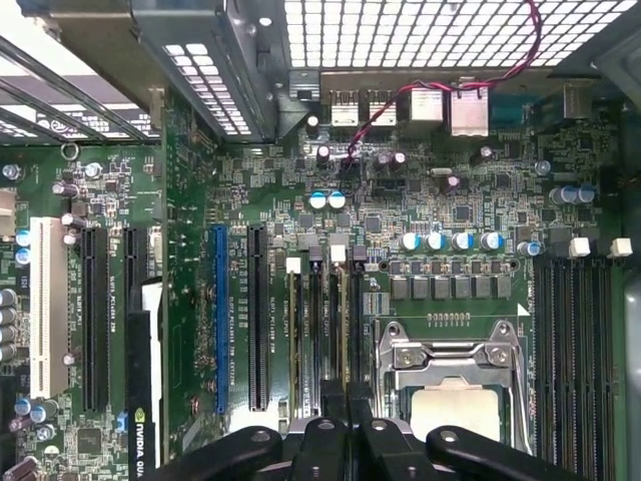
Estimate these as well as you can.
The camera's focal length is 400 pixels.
Give me the depth of the CPU socket at (451, 402). -> Its depth is about 19.3 centimetres.
Looking at this photo, would you say the white latches at (340, 254) is nearer to the camera than pixel (317, 29)? -> no
What distance is pixel (104, 332) from the camera at? -> Maybe 19.8 centimetres.
What's the z-distance of pixel (586, 57) from the camera? -> It's roughly 15.7 centimetres from the lens.
Which of pixel (600, 192) and pixel (179, 158) is the camera farther from? -> Pixel (600, 192), I'd say.
Tell which is farther away: pixel (594, 183) or pixel (416, 93). -> Looks like pixel (594, 183).
how far is it the CPU socket at (451, 402) to the white latches at (340, 254) -> Best guess: 9.2 centimetres.
